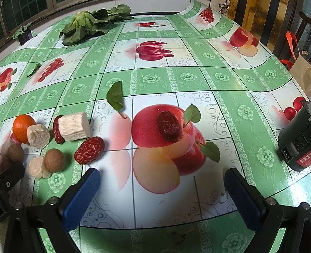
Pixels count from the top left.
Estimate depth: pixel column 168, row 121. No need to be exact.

It's about 14 cm away.

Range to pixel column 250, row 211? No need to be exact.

6 cm from the camera.

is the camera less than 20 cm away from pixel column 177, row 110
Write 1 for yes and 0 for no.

1

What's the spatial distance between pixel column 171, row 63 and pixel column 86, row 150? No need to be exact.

It's about 17 cm.

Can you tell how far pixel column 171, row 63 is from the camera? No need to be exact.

I'd say 21 cm.

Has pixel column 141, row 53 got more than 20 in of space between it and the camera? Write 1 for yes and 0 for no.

0

